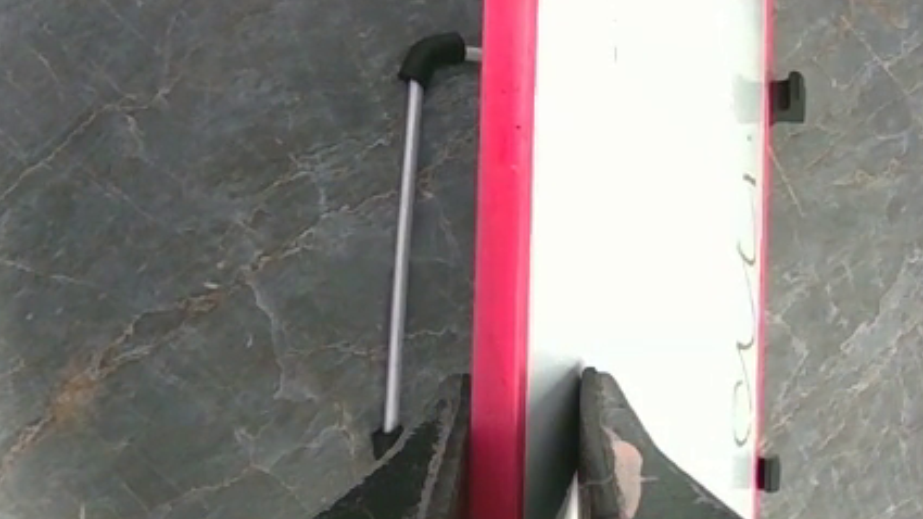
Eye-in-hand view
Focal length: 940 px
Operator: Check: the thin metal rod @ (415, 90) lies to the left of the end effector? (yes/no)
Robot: Yes.
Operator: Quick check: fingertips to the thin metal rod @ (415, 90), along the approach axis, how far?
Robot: Approx. 0.175 metres.
